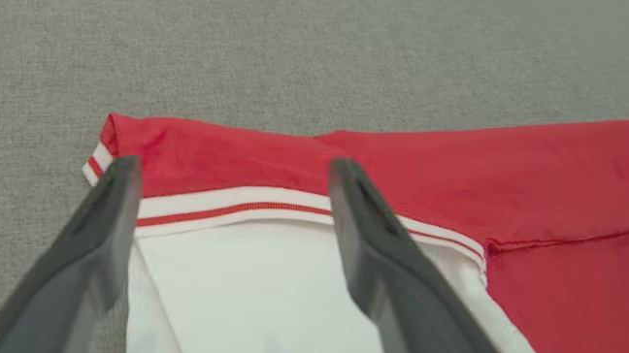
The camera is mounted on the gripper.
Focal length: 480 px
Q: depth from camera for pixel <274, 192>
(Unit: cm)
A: The depth is 22.4 cm.
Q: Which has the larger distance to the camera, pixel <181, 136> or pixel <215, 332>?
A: Pixel <181, 136>, it's more distant.
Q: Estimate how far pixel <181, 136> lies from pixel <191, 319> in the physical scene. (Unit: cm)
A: Best guess: 8.3 cm.
